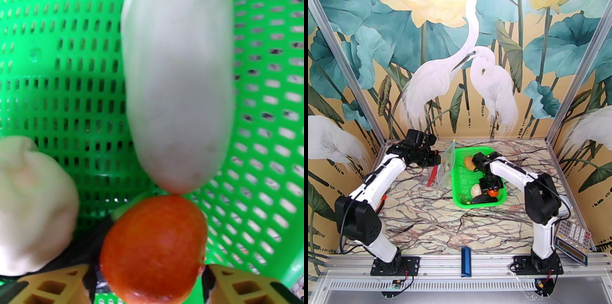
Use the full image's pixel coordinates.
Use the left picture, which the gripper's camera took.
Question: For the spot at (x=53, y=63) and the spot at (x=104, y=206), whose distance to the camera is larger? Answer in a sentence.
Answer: From the camera's viewpoint, the farther of the spot at (x=53, y=63) and the spot at (x=104, y=206) is the spot at (x=104, y=206).

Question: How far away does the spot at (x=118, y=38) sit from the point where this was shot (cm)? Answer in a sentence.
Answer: The range from the camera to the spot at (x=118, y=38) is 10.7 centimetres.

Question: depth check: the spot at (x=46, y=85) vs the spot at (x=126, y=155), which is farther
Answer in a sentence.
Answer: Between the spot at (x=46, y=85) and the spot at (x=126, y=155), the object deeper in the scene is the spot at (x=126, y=155).

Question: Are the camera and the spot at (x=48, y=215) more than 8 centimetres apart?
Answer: yes

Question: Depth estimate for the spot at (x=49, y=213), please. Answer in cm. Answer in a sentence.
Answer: The distance between the lens and the spot at (x=49, y=213) is 9.7 centimetres.

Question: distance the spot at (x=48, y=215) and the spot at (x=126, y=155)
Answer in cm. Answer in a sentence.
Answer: Going straight from the spot at (x=48, y=215) to the spot at (x=126, y=155) covers 6.4 centimetres.

